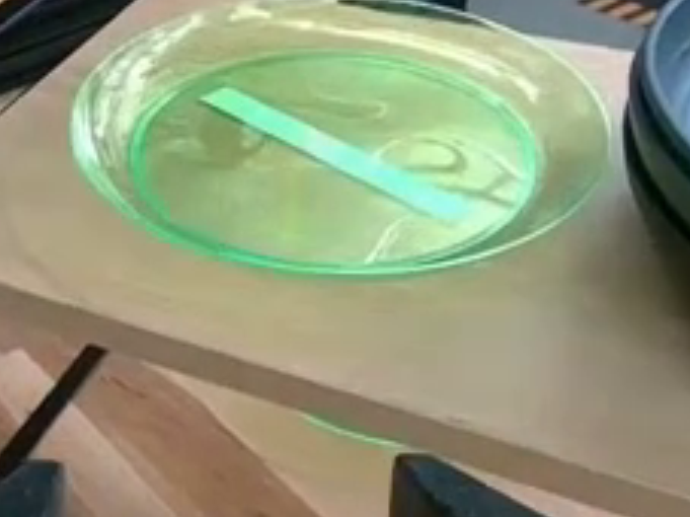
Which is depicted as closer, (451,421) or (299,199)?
(451,421)

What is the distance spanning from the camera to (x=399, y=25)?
1.187 feet

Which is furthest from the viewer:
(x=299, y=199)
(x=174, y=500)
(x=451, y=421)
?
(x=174, y=500)

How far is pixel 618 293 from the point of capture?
263mm

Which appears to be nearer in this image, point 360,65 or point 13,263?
point 13,263

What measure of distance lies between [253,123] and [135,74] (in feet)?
0.167

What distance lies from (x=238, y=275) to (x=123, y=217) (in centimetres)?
4.3

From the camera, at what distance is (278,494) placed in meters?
0.387

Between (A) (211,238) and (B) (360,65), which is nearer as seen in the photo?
(A) (211,238)

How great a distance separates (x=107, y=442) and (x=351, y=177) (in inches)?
6.88

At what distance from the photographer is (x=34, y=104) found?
32.5 cm

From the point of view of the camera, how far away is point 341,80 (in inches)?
13.33

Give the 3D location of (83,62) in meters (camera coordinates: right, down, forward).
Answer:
(-0.094, -0.071, 0.350)

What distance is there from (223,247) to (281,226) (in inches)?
0.76

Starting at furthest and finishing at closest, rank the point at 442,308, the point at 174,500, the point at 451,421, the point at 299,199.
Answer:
the point at 174,500 > the point at 299,199 > the point at 442,308 > the point at 451,421

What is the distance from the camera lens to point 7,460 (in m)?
0.388

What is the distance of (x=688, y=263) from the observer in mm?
268

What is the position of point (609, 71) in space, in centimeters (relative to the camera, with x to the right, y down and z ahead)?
(8.3, -6.0, 35.0)

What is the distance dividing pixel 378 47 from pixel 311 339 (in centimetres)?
14.2

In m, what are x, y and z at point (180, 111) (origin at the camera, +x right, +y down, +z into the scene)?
(-0.054, -0.048, 0.322)

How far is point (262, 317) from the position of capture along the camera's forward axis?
0.249 m

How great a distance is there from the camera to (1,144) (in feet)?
1.005

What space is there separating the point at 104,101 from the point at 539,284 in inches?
5.99
